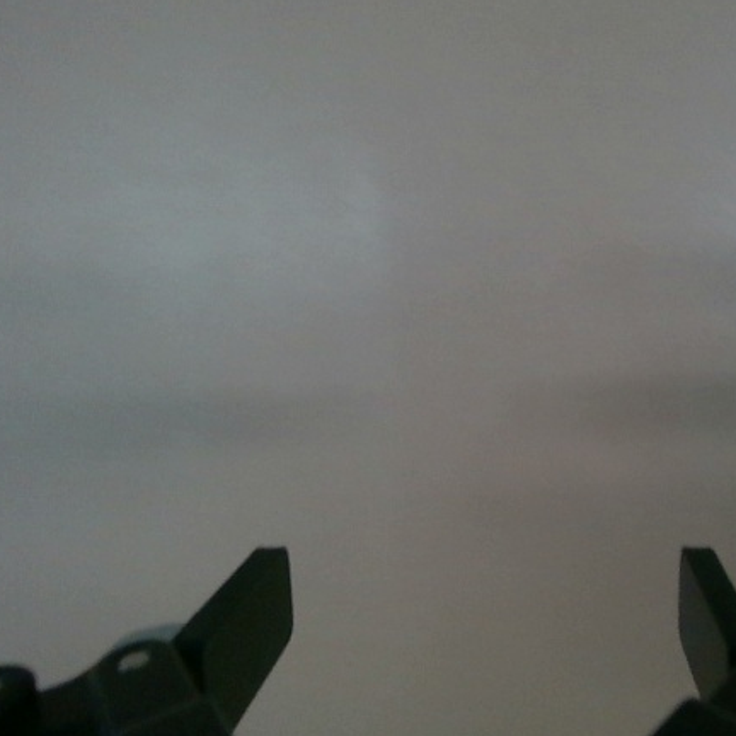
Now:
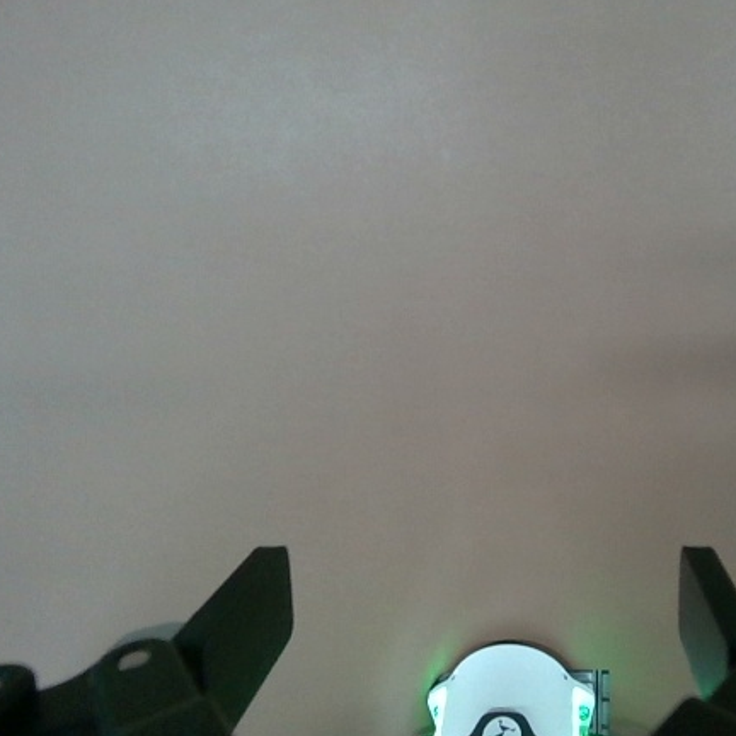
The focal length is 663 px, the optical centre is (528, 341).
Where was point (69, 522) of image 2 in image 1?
out of view
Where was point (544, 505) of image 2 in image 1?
out of view
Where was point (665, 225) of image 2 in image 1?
[476, 540]
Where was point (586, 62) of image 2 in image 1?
[366, 333]
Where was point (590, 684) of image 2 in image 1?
out of view
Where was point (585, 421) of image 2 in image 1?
out of view
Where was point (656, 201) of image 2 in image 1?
[463, 510]
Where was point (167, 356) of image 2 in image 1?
out of view
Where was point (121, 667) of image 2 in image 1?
on the gripper
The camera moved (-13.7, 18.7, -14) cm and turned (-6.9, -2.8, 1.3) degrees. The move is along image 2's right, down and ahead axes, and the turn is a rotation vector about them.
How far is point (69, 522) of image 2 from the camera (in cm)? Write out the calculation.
Match in image 1: out of view, so can't triangulate
Estimated depth: about 72.1 cm
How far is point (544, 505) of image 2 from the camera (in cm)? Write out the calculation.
Match in image 1: out of view, so can't triangulate
Estimated depth: about 68.4 cm
